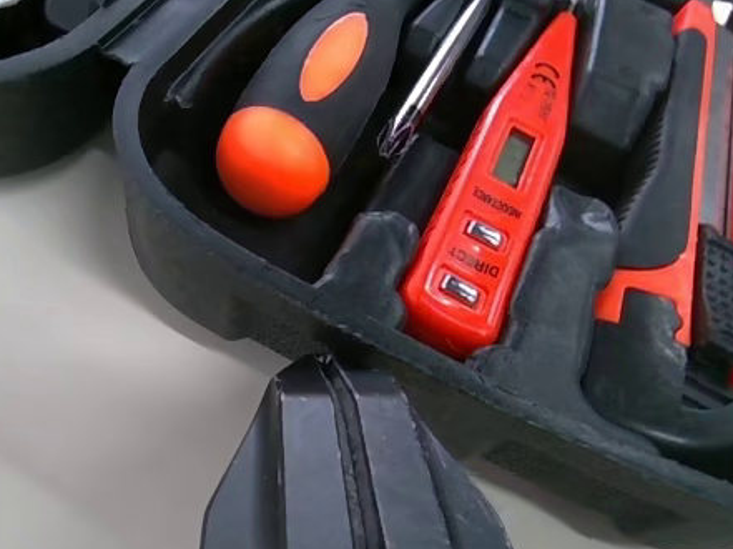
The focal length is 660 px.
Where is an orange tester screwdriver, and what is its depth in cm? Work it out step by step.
Location: (303, 112)
Edge pixels: (280, 44), (376, 103)
Span in the image = sqrt((376 - 280)^2 + (103 - 44)^2) = 113 px
True span: about 2.0 cm
Depth = focal length * true span / span in the image = 660 * 2.0 / 113 = 11.7 cm
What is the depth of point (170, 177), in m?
0.113
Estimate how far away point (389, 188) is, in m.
0.119
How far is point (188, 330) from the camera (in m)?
0.114
